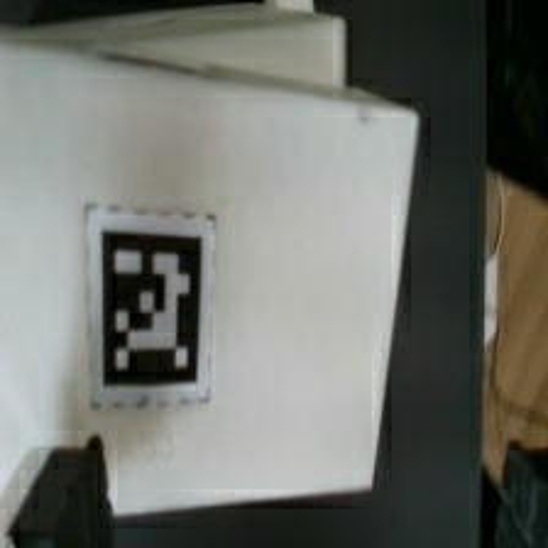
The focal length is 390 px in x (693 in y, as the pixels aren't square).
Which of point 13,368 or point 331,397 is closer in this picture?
point 13,368

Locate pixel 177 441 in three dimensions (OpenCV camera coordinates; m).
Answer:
(-0.023, 0.022, 0.090)

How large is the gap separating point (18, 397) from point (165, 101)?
0.045 meters

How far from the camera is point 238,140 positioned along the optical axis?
0.267 ft

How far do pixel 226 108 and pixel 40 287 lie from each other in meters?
0.041

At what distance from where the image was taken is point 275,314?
0.300ft

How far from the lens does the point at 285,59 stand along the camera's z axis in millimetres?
117

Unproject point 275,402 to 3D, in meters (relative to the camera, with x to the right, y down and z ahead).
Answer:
(-0.001, 0.019, 0.096)

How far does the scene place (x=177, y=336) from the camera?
0.280 ft

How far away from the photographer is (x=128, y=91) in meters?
0.073

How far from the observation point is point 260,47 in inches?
4.52

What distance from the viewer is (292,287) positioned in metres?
0.091

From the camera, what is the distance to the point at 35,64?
0.222 ft

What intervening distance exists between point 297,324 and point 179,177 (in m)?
0.034

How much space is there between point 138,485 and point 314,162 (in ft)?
0.190

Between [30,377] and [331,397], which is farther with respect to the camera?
[331,397]

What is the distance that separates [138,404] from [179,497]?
0.057 ft

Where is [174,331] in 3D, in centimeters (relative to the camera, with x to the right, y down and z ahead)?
(-2.3, 0.8, 8.5)

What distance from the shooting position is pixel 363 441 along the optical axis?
105mm
